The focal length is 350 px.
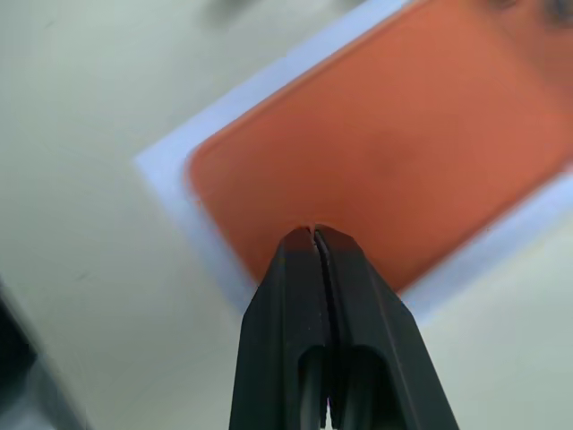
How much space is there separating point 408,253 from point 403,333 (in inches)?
1.60

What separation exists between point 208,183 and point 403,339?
0.225 ft

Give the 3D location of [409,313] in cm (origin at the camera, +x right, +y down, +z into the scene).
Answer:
(2.4, 1.9, 6.7)

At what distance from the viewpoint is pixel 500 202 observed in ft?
0.334

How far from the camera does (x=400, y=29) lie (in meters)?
0.115

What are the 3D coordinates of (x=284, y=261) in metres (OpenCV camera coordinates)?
(0.000, 0.010, 0.073)

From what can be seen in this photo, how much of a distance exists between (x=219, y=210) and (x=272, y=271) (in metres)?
0.038

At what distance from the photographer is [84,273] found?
0.395ft

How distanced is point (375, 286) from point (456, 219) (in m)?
0.047

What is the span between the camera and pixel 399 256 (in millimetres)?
99

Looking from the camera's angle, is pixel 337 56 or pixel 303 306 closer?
pixel 303 306

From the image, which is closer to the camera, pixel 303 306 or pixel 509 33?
pixel 303 306

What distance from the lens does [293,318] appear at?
6.2 cm

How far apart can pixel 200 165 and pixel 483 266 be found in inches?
3.56

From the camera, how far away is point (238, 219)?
103 millimetres

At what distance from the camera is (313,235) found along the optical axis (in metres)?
0.086

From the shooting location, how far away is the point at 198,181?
0.342ft

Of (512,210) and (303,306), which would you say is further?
(512,210)

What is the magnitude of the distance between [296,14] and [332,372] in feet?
0.412

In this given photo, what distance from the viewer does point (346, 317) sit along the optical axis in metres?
0.062

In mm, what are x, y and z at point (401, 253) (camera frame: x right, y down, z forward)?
(33, 11, 99)
